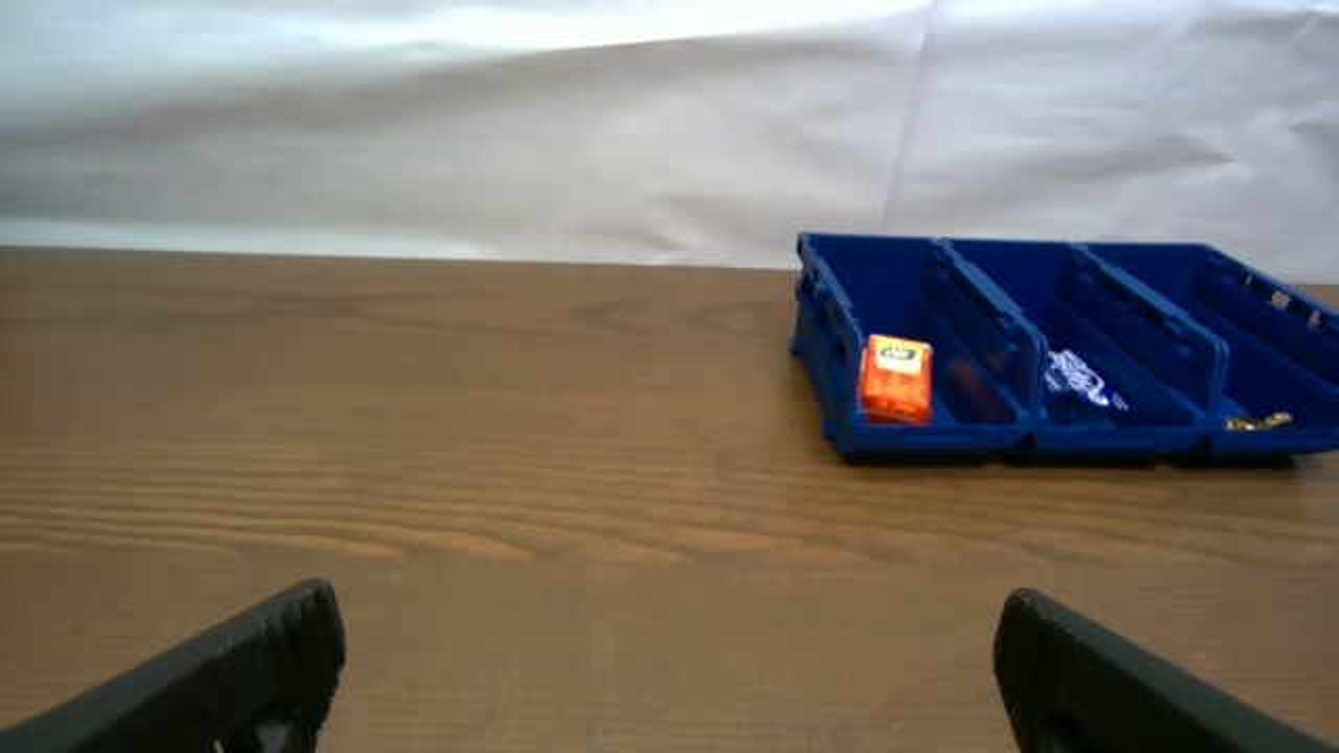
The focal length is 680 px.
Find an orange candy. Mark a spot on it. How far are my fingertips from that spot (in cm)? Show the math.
Where the fingertips would meet: at (656, 629), depth ≈ 9.6 cm
Orange candy: at (894, 362), depth ≈ 39.4 cm
Ahead = object depth - fingertip depth = 39.4 - 9.6 = 29.8 cm
Right of the fingertips ≈ 13.9 cm
Down from the fingertips ≈ -4.5 cm
Total distance = sqrt(ahead^2 + right^2 + down^2) = sqrt(29.8^2 + 13.9^2 + (-4.5)^2) = 33.2 cm
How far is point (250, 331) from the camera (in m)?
0.493
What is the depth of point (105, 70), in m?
0.539
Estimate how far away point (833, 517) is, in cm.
35.5
